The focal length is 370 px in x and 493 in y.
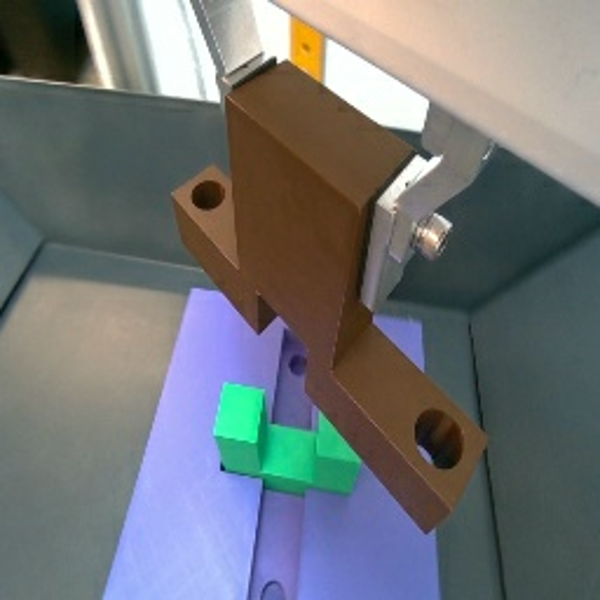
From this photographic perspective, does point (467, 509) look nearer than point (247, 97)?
No

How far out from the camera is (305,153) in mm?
111

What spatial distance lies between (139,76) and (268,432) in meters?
0.344

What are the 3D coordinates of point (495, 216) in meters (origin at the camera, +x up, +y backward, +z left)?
(0.062, -0.361, -0.201)

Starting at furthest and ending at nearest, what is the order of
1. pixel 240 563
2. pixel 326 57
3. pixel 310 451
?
pixel 326 57, pixel 310 451, pixel 240 563

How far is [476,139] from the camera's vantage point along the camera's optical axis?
0.283 feet

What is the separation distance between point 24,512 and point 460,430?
0.365m

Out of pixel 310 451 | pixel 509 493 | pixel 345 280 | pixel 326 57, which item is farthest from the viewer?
pixel 326 57

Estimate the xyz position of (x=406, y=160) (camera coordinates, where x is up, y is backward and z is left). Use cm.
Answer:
(3.2, -11.3, -3.5)

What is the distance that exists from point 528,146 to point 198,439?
0.930 ft

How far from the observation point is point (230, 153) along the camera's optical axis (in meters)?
0.137

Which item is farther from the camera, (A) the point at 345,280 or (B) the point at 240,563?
(B) the point at 240,563

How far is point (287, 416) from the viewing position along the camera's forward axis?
1.087 ft

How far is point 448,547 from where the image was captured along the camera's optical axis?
0.314 metres

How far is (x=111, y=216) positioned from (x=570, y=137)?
0.460 meters

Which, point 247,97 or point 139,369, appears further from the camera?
point 139,369

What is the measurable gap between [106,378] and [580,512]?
1.413ft

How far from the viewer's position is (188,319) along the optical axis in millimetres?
352

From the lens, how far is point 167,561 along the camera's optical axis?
258 millimetres

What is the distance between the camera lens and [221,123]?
0.364m

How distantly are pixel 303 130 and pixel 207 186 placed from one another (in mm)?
111

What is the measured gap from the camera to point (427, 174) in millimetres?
99

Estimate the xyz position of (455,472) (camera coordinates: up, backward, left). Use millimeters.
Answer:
(-49, -138, -62)
